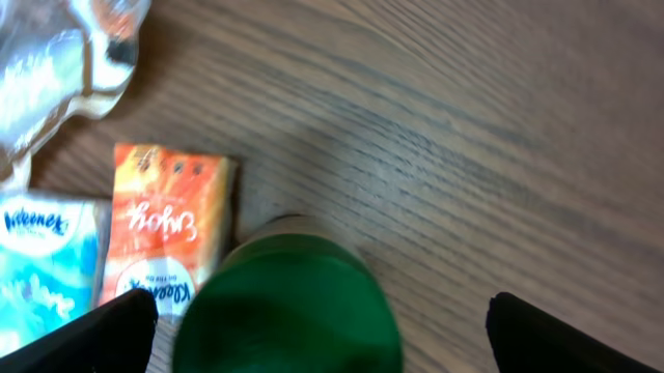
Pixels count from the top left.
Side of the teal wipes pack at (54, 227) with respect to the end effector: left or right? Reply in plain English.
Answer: Relative to my fingers, the teal wipes pack at (54, 227) is on my left.
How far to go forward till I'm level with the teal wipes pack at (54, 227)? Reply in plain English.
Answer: The remaining forward travel before the fingers are even with the teal wipes pack at (54, 227) is 5.0 cm.
